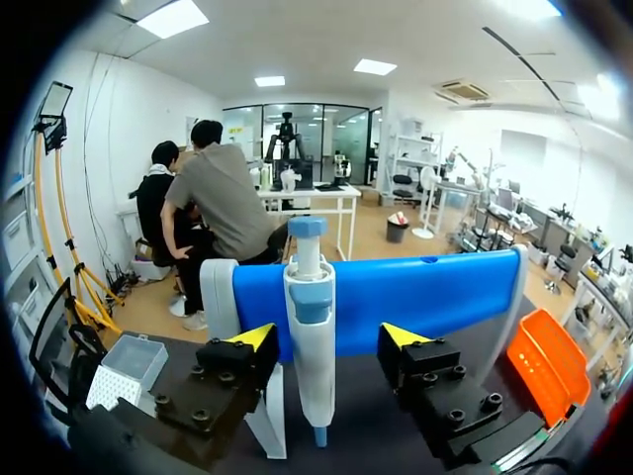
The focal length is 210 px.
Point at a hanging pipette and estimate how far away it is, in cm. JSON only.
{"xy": [309, 327], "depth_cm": 9.2}
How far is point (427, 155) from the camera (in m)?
3.985
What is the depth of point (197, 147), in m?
0.961
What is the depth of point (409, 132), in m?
3.720
